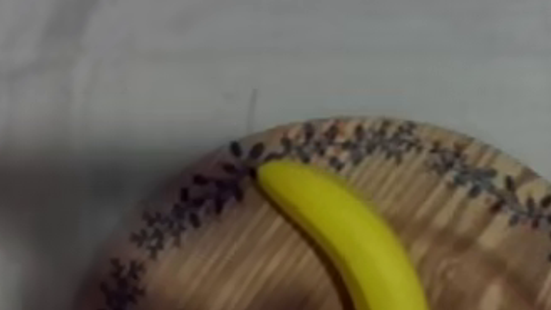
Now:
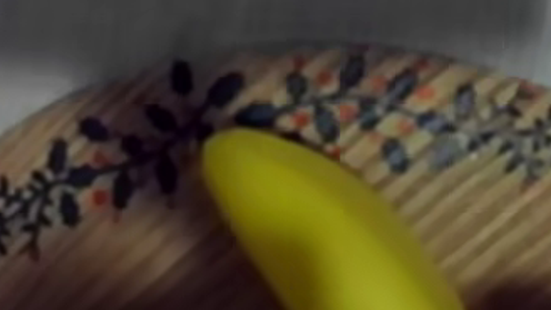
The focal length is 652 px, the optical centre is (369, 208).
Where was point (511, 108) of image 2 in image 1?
[381, 131]
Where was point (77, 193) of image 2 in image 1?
[197, 210]
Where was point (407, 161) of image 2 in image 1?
[341, 164]
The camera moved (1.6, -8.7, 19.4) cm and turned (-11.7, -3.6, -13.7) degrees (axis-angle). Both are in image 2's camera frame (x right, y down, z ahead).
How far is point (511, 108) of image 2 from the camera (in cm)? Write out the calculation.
Same point in image 1: (381, 131)
Lens distortion: small
Corrected for the turn = (381, 131) rotated by (11.7, 3.6, 13.7) degrees = (459, 2)
Shift in y = 2 - 108 = -106 px
Pixels from centre = 2 - 208 = -206 px
Depth = (focal length * move down - pixels from centre * move ahead) / shift = (652 * (-8.7) - (-206) * 19.4) / (-106) = (-5672.4 - (-3996.4)) / (-106) = -1676 / (-106) = 15.8 cm
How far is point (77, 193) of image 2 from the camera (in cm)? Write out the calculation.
Same point in image 1: (197, 210)
Lens distortion: too large to triangulate
Estimated depth: about 15.9 cm
